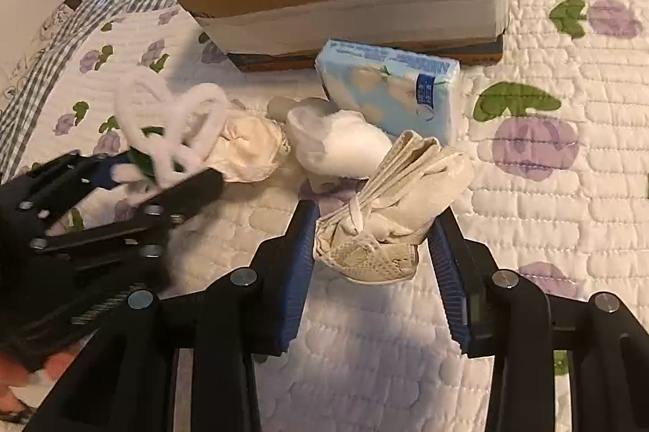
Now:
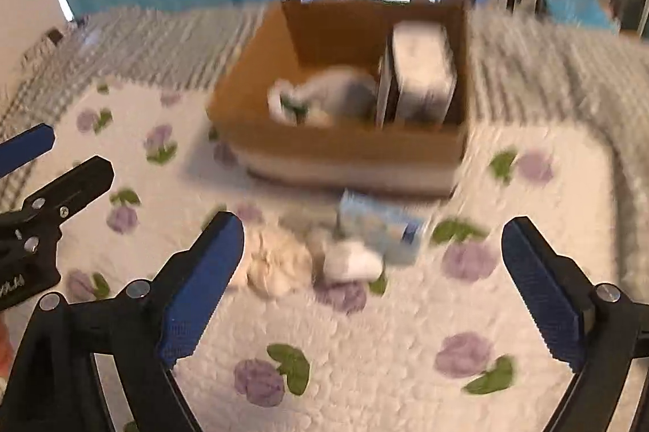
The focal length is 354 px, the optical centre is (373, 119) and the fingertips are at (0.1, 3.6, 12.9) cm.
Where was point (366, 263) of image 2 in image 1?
[362, 146]
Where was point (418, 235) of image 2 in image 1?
[442, 92]
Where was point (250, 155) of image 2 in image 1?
[225, 26]
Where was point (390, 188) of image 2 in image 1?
[407, 41]
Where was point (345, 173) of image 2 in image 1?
[336, 21]
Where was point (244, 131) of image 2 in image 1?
out of view
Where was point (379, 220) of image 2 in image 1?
[376, 70]
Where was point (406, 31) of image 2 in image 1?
out of view
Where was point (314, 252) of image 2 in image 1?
[290, 134]
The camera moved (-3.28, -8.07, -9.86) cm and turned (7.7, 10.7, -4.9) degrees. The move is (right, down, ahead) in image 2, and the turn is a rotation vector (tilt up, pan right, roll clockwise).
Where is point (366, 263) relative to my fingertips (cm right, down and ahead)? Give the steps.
Match in image 1: (362, 146)
Lens distortion: small
With the camera's turn undone = (362, 146) rotated by (-7.7, -10.7, 4.9) degrees = (289, 192)
Disparity in x = 289 - 366 = -77 px
Pixels from centre = 289 - 373 = -84 px
Depth = (focal length * move right - pixels from centre * move ahead) / disparity = (354 * (-3.28) - (-84) * (-9.86)) / (-77) = (-1161.12 - 828.24) / (-77) = -1989.36 / (-77) = 25.8 cm
Right of the camera ≈ -0.5 cm
Down from the camera ≈ 11.2 cm
From the fingertips = (right, down, depth) - fingertips = (-0.5, 11.2, 25.8) - (0.1, 3.6, 12.9) = (-0.6, 7.6, 12.9) cm
Is that point where the fingertips would close? no
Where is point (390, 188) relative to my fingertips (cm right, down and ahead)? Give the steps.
Match in image 1: (407, 41)
Lens distortion: small
With the camera's turn undone = (407, 41) rotated by (-7.7, -10.7, 4.9) degrees = (345, 90)
Disparity in y = 90 - 188 = -98 px
Pixels from centre = 90 - 119 = -29 px
Depth = (focal length * move down - pixels from centre * move ahead) / disparity = (354 * (-8.07) - (-29) * (-9.86)) / (-98) = (-2856.78 - 285.94) / (-98) = -3142.72 / (-98) = 32.1 cm
Right of the camera = (x - centre x) * depth / focal length = (390 - 373) * 32.1 / 354 = 1.5 cm
Down from the camera = (y - centre y) * depth / focal length = (188 - 119) * 32.1 / 354 = 6.3 cm
From the fingertips = (right, down, depth) - fingertips = (1.5, 6.3, 32.1) - (0.1, 3.6, 12.9) = (1.4, 2.7, 19.2) cm
Is that point where the fingertips would close? no
